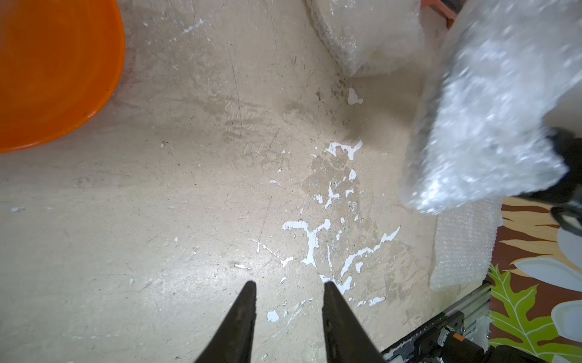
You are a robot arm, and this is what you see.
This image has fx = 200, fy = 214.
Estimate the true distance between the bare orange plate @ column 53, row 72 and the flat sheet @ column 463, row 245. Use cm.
Best guess: 67.9 cm.

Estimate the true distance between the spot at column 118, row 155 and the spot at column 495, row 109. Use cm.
Best guess: 25.0 cm.

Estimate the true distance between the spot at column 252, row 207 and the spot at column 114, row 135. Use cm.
Best guess: 12.4 cm.

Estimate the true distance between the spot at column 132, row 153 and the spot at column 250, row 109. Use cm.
Best guess: 10.4 cm.

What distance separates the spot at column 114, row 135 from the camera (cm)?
The depth is 15.1 cm.

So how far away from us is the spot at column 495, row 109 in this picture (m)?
Its depth is about 0.117 m.

